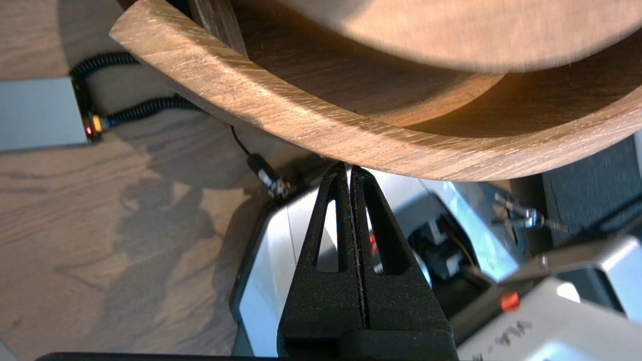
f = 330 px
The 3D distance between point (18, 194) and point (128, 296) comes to 27 cm.
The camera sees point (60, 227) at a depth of 60 cm.
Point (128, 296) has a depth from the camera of 65 cm.
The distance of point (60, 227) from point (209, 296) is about 31 cm.
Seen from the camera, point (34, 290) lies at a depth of 60 cm.
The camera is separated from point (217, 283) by 70 cm.
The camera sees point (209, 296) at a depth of 70 cm.
